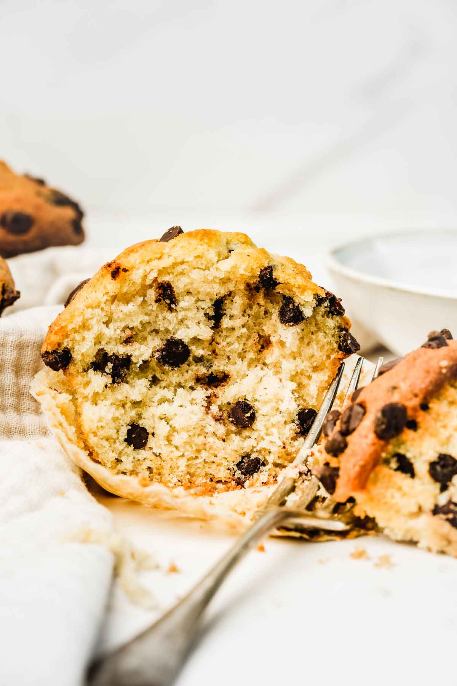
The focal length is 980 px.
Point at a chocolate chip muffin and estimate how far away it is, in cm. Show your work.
Location: (191, 369)
Opposite edges: (54, 429), (339, 300)
Size in the image = sqrt((339 - 54)^2 + (429 - 300)^2) = 313 px
Real size: about 7.3 cm
Depth = focal length * real size / size in the image = 980 * 7.3 / 313 = 22.9 cm
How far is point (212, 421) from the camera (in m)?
0.23
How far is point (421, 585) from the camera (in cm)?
18.6
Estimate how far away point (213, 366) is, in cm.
23.2
